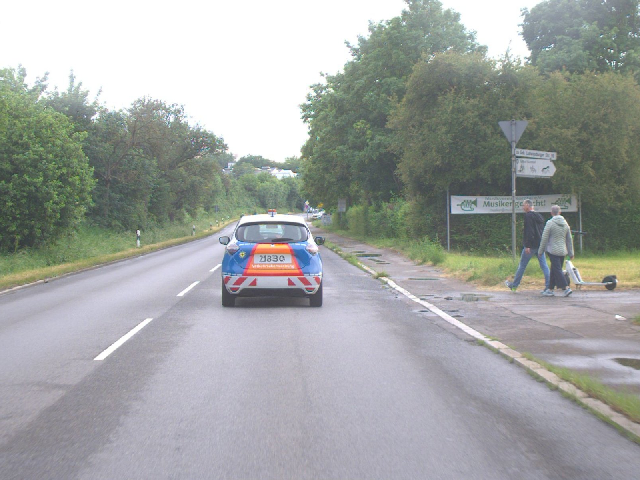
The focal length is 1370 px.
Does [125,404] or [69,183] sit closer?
[125,404]

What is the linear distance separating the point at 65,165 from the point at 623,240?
21252mm

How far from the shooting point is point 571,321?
18557 millimetres

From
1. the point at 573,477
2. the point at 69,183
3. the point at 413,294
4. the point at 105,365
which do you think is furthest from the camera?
the point at 69,183

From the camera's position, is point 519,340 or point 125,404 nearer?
point 125,404

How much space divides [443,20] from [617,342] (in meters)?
63.3

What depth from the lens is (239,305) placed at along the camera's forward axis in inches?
871

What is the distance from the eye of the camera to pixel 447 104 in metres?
51.7

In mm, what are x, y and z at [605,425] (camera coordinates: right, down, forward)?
(2111, 1360, 10174)

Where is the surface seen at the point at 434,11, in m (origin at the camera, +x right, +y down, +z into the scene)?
(6.43, -12.78, 77.11)

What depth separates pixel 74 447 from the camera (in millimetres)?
8947

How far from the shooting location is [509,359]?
14.9 m

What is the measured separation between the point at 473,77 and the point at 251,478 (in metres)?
44.5

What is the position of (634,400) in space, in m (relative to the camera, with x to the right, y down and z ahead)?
(2.37, 1.20, 10.38)

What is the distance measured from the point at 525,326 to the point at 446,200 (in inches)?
1479

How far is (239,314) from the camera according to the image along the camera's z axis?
21352 mm

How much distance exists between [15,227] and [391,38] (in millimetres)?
37412

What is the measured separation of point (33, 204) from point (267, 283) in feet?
90.0

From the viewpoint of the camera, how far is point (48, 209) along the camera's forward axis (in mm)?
47718

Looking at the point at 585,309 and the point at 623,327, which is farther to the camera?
the point at 585,309

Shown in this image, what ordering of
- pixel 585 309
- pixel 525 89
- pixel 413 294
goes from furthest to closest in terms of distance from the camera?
pixel 525 89
pixel 413 294
pixel 585 309

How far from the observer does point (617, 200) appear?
52.2 meters

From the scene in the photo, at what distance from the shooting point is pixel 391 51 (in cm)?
7884
